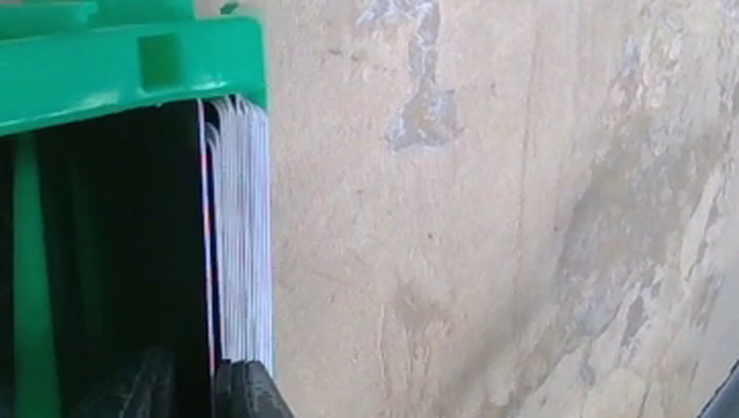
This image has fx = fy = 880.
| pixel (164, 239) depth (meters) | 0.150 |
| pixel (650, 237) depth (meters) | 0.386 |
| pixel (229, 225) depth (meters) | 0.150 |
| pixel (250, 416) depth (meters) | 0.107 |
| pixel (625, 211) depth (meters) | 0.366 |
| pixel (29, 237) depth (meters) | 0.162 |
